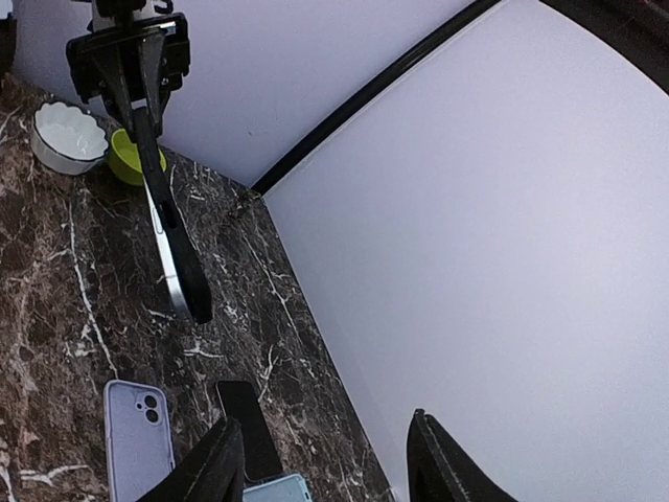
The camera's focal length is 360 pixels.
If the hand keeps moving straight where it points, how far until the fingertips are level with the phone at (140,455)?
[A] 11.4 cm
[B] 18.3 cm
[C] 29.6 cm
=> A
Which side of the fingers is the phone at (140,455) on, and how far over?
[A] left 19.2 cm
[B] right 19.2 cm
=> A
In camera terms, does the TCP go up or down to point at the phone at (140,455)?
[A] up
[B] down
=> B
